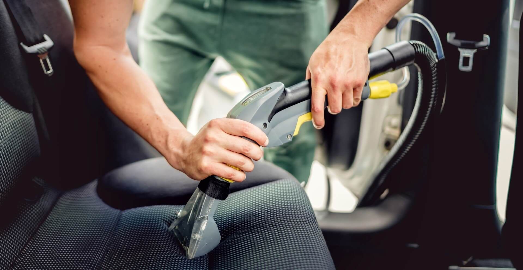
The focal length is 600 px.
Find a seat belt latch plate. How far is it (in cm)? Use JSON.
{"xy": [42, 53], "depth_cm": 121.9}
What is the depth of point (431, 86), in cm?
129.1
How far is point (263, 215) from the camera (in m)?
1.090
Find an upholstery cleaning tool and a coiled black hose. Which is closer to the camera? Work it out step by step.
Upholstery cleaning tool: at (280, 131), depth: about 107.7 cm
Coiled black hose: at (416, 119), depth: about 134.7 cm
Depths: 107.7 < 134.7
Closer: upholstery cleaning tool
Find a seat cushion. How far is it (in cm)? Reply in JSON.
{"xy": [167, 184], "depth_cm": 123.2}
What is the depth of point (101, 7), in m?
1.249
